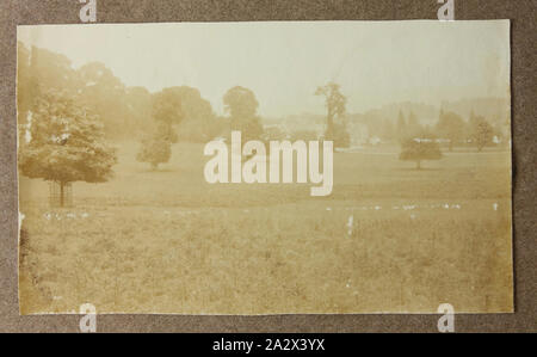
Depth reading at the sepia photograph?
[A] 4 cm
[B] 15 cm
[C] 7 cm
B
How long is the sepia photograph in actual size?
[A] 14 cm
[B] 24 cm
[C] 41 cm
[D] 70 cm
A
